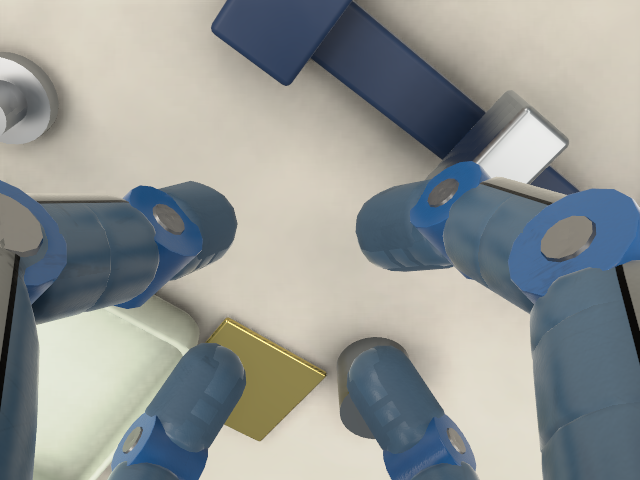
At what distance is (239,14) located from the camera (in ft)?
0.485

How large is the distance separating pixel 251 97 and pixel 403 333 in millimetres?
116

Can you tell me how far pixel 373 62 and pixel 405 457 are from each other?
0.110 metres

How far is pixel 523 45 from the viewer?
183mm

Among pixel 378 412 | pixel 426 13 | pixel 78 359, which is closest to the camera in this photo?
pixel 378 412

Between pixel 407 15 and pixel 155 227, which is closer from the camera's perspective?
pixel 155 227

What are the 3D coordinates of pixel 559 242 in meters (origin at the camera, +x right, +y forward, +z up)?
(0.031, 0.073, 0.000)

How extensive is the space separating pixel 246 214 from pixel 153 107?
0.049 meters

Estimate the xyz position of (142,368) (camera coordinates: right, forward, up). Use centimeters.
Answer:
(-7.5, 24.2, -5.4)

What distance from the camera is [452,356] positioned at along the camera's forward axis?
0.247m

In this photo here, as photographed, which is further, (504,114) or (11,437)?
(504,114)

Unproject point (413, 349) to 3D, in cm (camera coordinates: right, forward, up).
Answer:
(4.0, 24.4, -4.7)

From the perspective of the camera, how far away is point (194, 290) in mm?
226

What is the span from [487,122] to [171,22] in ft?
0.329

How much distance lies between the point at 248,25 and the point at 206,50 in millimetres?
36

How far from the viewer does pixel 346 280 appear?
226mm

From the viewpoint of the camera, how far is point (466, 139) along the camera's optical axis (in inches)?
6.54

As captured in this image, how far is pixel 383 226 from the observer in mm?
115

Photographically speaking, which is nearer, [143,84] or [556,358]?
[556,358]

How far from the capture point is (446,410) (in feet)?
0.863

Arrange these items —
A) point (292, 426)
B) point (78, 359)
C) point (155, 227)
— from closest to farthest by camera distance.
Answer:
point (155, 227) < point (78, 359) < point (292, 426)

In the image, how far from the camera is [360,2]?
0.575 feet

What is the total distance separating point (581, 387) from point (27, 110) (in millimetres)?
182
